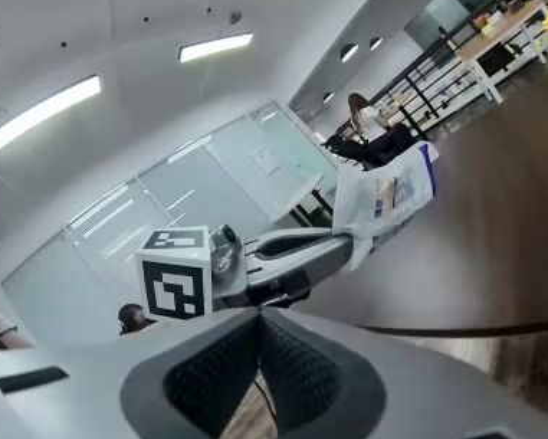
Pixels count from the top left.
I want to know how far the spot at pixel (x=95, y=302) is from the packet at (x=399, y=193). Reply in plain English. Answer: The distance from the spot at pixel (x=95, y=302) to the packet at (x=399, y=193) is 3.0 m.
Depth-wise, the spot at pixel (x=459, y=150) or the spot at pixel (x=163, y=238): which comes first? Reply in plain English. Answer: Of the spot at pixel (x=459, y=150) and the spot at pixel (x=163, y=238), the one in front from the camera's view is the spot at pixel (x=163, y=238).
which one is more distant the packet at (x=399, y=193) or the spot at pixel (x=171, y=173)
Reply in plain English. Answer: For the packet at (x=399, y=193) versus the spot at pixel (x=171, y=173), the deeper object is the spot at pixel (x=171, y=173).
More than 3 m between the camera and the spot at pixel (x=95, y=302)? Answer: No.
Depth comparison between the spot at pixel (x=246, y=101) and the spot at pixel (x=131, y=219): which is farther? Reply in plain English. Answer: Of the spot at pixel (x=246, y=101) and the spot at pixel (x=131, y=219), the one sitting further away is the spot at pixel (x=246, y=101).
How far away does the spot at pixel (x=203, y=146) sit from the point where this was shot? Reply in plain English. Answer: The estimated depth of the spot at pixel (x=203, y=146) from the camera is 3.2 m.
